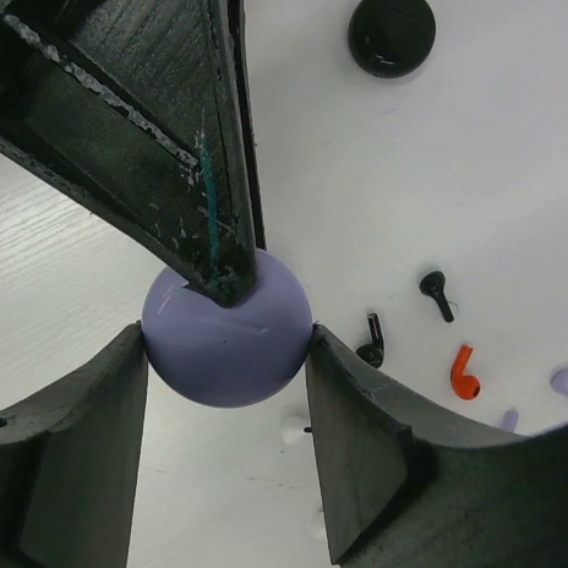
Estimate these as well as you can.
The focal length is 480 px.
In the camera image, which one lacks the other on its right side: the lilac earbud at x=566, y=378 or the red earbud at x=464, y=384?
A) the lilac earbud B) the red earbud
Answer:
A) the lilac earbud
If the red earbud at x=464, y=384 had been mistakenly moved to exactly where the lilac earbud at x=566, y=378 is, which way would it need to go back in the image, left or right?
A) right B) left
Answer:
B) left
